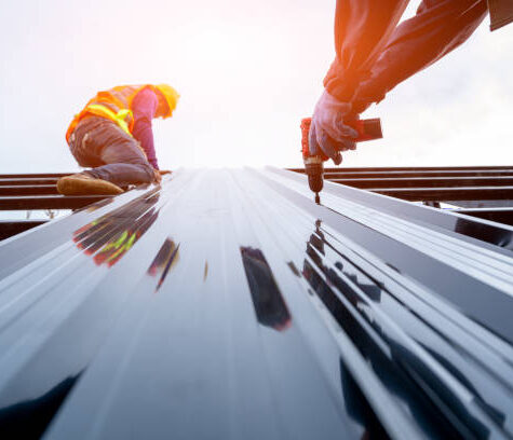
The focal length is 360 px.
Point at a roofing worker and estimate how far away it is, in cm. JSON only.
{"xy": [117, 138], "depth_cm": 167.1}
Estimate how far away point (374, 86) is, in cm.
108.6
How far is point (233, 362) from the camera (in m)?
0.52
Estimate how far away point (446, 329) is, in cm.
56.0
